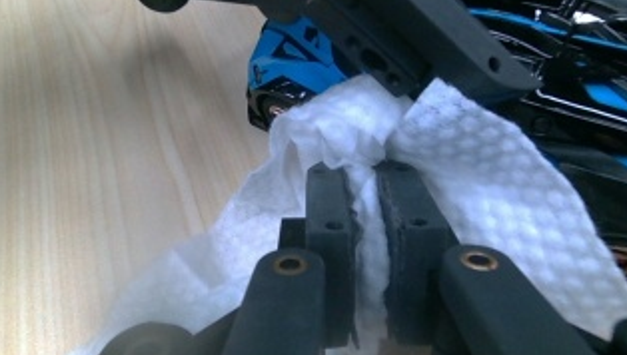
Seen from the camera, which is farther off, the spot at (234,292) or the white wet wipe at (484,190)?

It would be the spot at (234,292).

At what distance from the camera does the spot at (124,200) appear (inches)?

I'd estimate 5.6 in.

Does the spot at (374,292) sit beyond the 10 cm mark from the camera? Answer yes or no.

no

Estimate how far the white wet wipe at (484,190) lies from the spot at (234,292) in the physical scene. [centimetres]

I'd say 6.1 cm.

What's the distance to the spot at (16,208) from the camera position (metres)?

Its depth is about 0.153 m.

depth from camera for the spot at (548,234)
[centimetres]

Maybe 7.4 cm.

